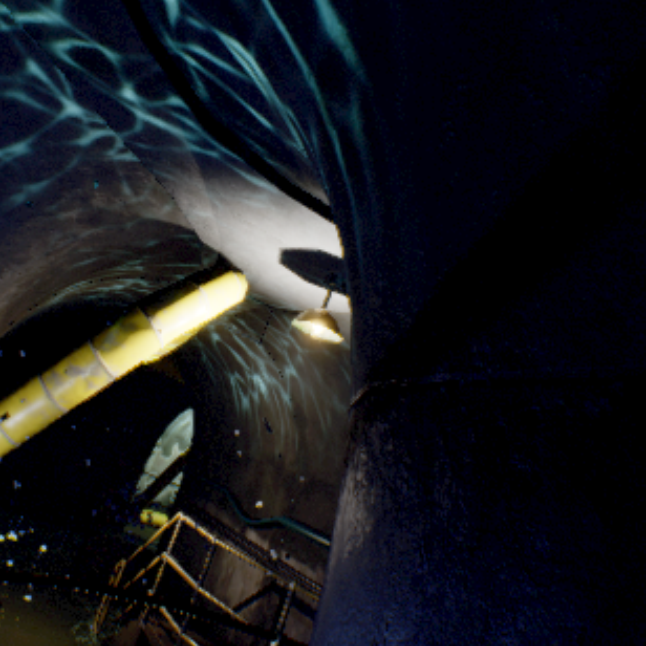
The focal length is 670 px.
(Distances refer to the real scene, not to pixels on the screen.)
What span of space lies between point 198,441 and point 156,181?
29.3 ft

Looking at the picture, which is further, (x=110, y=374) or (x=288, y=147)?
(x=110, y=374)

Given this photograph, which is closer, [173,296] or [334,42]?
[334,42]

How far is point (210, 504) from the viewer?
38.9 feet

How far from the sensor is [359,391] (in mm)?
1896

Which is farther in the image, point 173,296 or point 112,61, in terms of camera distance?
point 173,296

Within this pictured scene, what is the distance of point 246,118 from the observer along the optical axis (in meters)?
3.73

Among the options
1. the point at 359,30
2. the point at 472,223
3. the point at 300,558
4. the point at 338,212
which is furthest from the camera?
the point at 300,558

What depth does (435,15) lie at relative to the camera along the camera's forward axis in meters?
1.34

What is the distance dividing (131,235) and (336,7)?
5.04 meters

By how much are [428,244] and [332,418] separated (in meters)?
7.11

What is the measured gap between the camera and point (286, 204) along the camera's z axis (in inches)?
186

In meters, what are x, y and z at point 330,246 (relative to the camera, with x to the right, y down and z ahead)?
(0.04, -0.61, 5.24)

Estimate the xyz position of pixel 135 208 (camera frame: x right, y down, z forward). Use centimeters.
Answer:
(-169, -104, 578)

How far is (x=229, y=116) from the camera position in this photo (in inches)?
153

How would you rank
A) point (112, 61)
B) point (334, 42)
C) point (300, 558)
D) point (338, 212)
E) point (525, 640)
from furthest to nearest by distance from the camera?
point (300, 558) → point (112, 61) → point (338, 212) → point (334, 42) → point (525, 640)

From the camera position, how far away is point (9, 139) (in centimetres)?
457

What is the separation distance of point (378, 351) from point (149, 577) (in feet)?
40.5

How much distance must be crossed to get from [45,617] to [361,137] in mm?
10539

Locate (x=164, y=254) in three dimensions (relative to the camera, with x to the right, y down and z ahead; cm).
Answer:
(-174, -76, 712)

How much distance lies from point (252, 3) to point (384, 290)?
122cm

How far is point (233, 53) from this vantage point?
2829mm

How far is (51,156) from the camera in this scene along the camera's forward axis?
484 centimetres
